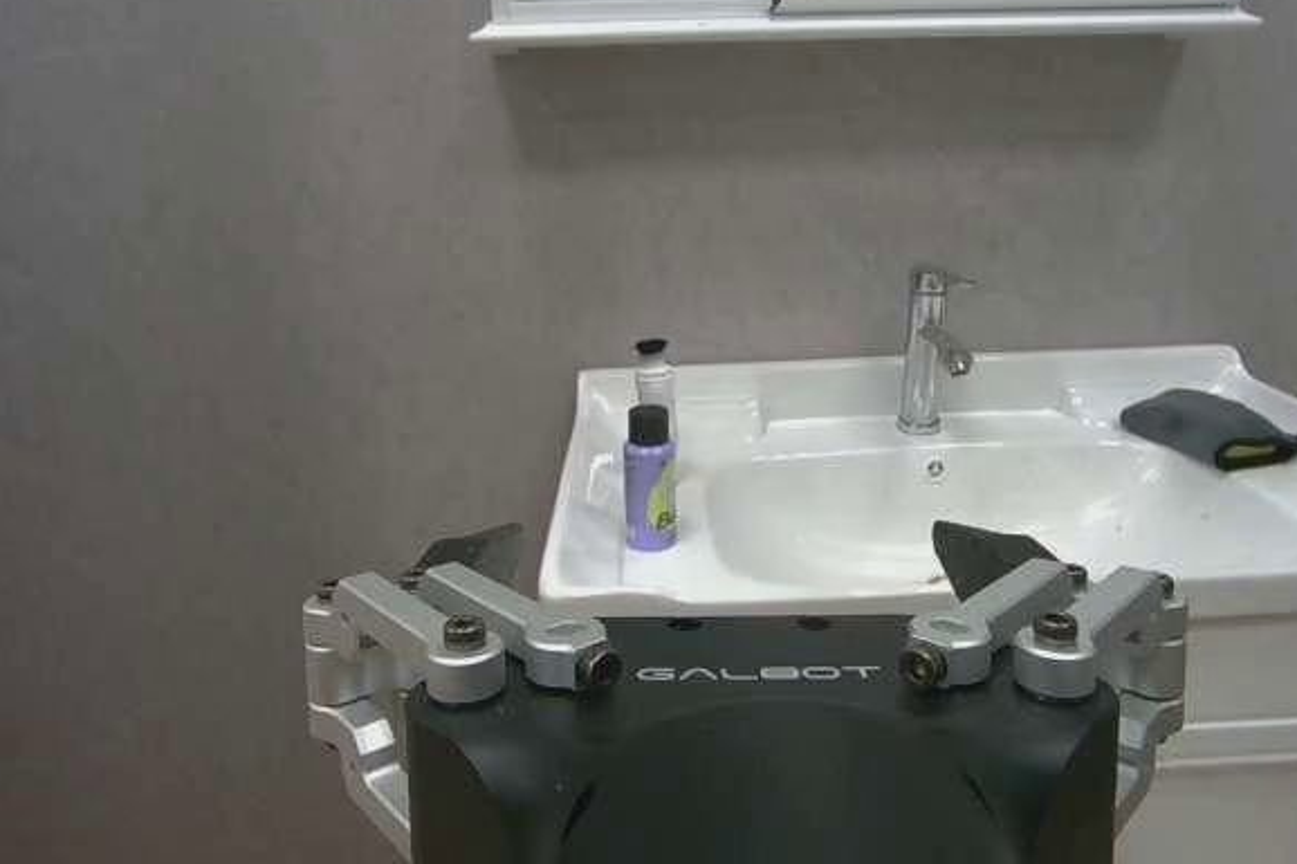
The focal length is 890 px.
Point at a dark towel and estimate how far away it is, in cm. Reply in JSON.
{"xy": [1212, 427], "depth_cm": 92.1}
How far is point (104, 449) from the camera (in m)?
1.063
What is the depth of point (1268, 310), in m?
1.103
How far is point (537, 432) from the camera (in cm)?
108.6
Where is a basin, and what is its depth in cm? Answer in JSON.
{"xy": [972, 506], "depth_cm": 98.0}
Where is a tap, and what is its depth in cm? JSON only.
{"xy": [927, 351], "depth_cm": 100.6}
